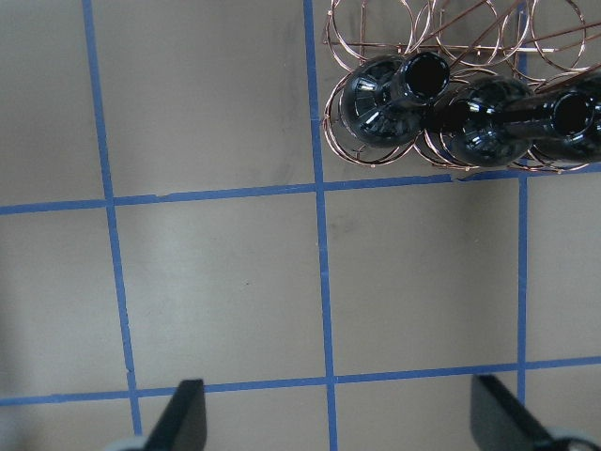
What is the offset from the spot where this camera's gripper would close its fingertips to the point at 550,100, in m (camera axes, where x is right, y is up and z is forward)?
(0.135, 0.132, 0.096)

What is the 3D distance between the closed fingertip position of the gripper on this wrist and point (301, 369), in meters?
0.402

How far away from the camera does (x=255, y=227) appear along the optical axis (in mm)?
517

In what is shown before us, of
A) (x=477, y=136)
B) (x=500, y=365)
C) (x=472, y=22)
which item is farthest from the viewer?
(x=500, y=365)

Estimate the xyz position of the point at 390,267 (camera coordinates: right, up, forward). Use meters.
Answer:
(0.105, -0.050, 0.525)

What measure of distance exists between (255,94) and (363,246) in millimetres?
216

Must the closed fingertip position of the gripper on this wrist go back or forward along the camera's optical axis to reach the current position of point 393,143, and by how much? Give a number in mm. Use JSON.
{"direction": "forward", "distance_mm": 186}

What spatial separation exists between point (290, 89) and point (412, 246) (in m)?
0.232

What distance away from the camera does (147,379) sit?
0.543 metres

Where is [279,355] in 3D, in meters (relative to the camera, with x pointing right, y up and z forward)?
(-0.028, -0.161, 0.540)

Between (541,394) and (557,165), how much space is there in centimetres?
28.7

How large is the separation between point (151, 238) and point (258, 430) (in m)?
0.277

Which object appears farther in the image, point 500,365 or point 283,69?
point 500,365

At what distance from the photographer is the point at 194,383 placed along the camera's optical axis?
142 mm

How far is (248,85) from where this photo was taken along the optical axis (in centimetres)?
49.3

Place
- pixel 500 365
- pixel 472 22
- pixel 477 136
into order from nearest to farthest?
pixel 477 136
pixel 472 22
pixel 500 365

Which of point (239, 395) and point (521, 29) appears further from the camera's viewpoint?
point (239, 395)

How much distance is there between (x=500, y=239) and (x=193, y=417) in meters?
0.476

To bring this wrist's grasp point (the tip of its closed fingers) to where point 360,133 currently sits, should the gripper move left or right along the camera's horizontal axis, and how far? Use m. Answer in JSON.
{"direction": "right", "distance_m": 0.033}

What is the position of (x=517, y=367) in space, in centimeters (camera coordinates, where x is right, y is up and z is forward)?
(27.0, -17.8, 54.6)

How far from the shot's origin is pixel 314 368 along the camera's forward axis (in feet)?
1.782

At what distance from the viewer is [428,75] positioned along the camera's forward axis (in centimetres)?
24.9

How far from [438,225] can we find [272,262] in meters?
0.201

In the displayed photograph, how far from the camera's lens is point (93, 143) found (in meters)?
0.501

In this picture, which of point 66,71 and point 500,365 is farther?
point 500,365

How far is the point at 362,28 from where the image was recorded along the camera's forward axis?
0.483 meters

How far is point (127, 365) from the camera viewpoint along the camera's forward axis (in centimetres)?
54.1
